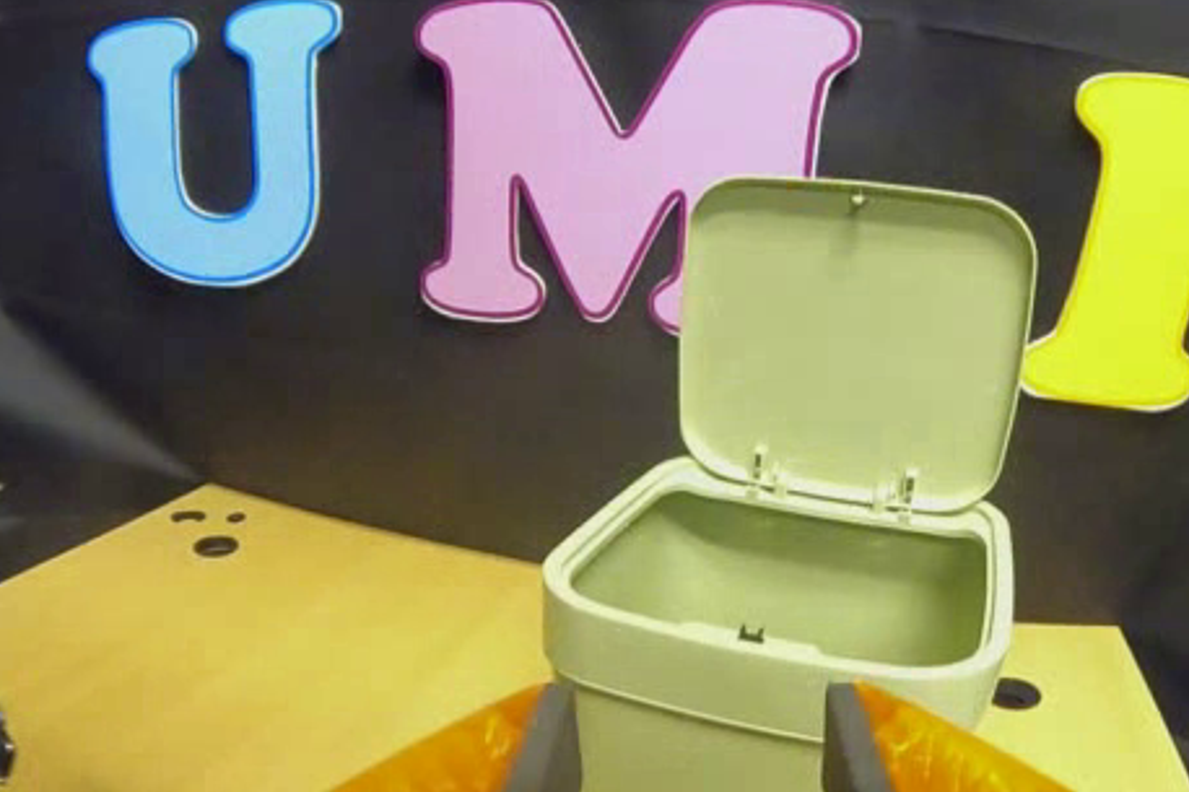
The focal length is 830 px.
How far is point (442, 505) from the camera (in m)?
0.82
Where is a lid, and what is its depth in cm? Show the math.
Pixel: (860, 281)
Opposite edges: (685, 322), (1020, 359)
Span in the image = sqrt((1020 - 685)^2 + (359 - 322)^2) = 337 px
Actual span: about 19.2 cm
Depth = focal length * actual span / span in the image = 830 * 19.2 / 337 = 47.3 cm
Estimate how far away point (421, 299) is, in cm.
71.5
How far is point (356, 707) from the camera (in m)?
0.57
